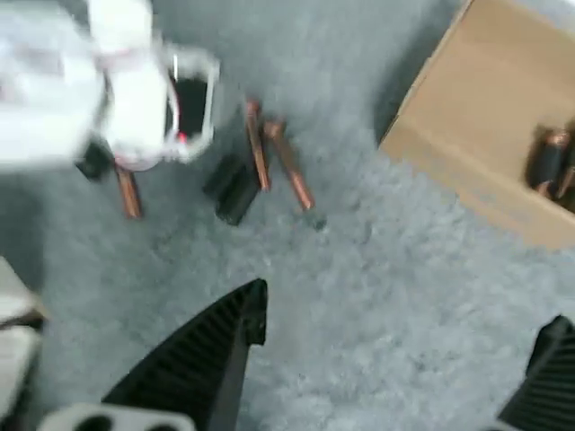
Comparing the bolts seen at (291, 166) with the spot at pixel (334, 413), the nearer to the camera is the spot at pixel (334, 413).
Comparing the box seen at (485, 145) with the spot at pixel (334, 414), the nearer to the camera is the spot at pixel (334, 414).
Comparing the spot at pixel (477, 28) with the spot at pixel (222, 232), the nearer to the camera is the spot at pixel (222, 232).
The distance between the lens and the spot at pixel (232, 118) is 13 inches.
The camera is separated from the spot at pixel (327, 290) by 11 inches.
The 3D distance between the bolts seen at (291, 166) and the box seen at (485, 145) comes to 6 inches.
